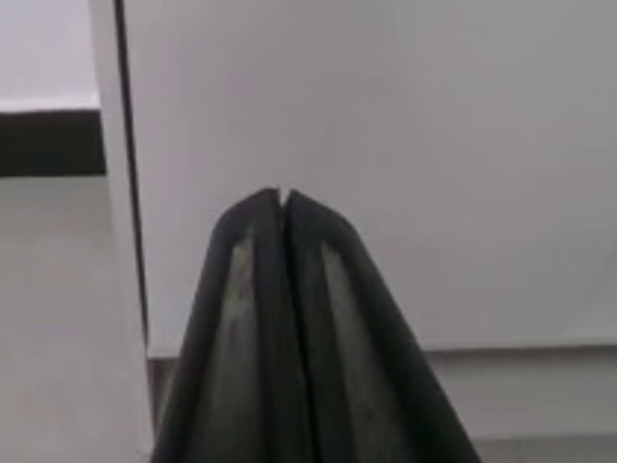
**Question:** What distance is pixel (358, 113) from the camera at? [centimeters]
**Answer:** ~35.2 centimeters

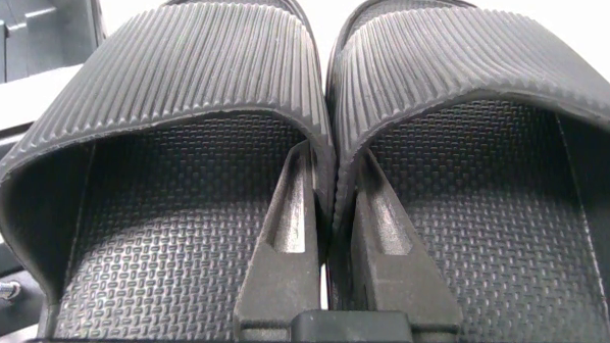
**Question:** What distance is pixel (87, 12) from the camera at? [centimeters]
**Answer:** ~33.7 centimeters

